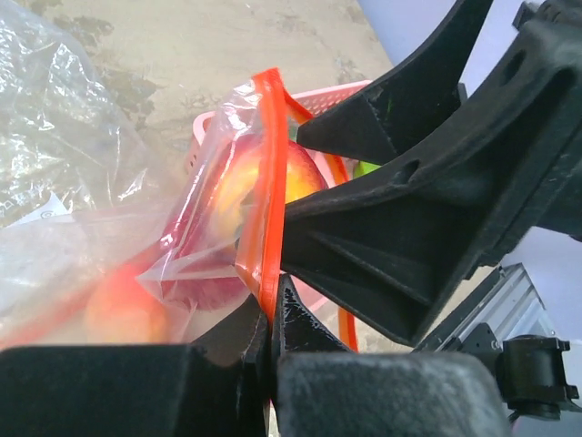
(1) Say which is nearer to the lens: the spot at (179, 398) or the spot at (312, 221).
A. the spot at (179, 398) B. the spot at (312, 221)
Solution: A. the spot at (179, 398)
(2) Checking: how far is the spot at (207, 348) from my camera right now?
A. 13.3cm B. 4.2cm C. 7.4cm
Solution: C. 7.4cm
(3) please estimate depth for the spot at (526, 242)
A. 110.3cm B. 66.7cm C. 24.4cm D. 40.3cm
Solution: B. 66.7cm
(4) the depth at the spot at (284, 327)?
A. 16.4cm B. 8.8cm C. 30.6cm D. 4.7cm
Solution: B. 8.8cm
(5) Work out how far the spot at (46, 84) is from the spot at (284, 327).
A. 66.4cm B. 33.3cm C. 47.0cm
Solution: B. 33.3cm
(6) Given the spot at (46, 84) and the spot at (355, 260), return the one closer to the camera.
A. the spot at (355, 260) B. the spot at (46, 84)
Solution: A. the spot at (355, 260)
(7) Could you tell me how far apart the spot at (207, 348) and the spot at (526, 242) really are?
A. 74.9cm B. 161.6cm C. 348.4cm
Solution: A. 74.9cm
